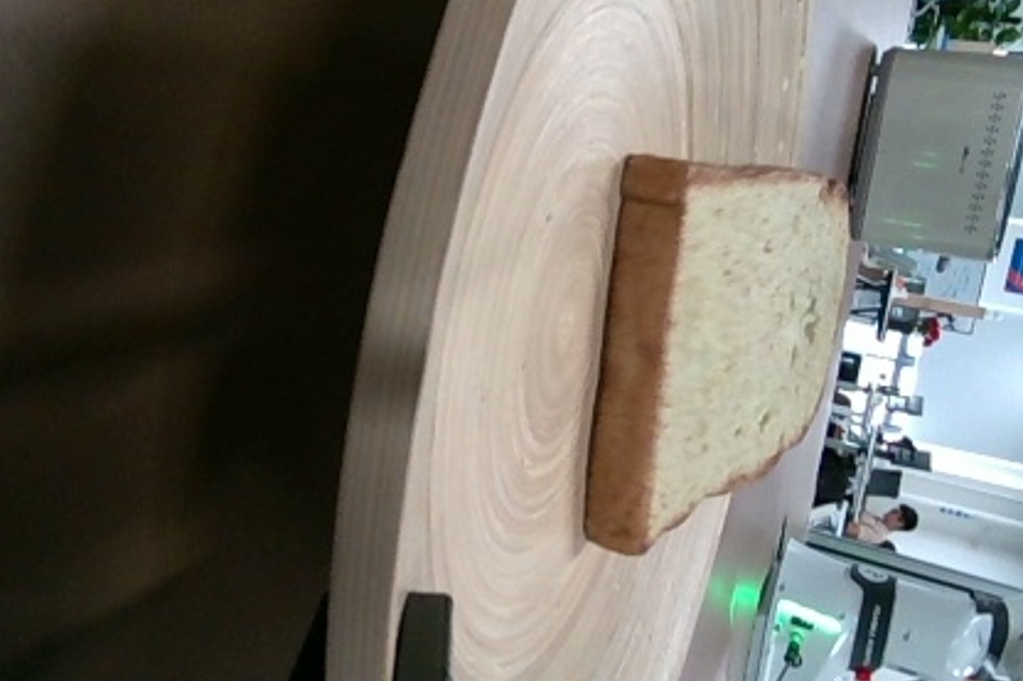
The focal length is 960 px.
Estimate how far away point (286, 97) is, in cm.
14.8
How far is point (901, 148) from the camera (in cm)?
114.7
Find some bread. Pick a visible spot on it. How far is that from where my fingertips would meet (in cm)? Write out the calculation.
Where the fingertips would meet: pixel (383, 648), depth ≈ 16.4 cm
Bread: pixel (716, 347), depth ≈ 29.1 cm
Ahead = object depth - fingertip depth = 29.1 - 16.4 = 12.7 cm
Right of the fingertips ≈ 9.4 cm
Down from the fingertips ≈ -4.4 cm
Distance = sqrt(ahead^2 + right^2 + down^2) = sqrt(12.7^2 + 9.4^2 + (-4.4)^2) = 16.4 cm
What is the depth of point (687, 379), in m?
0.28
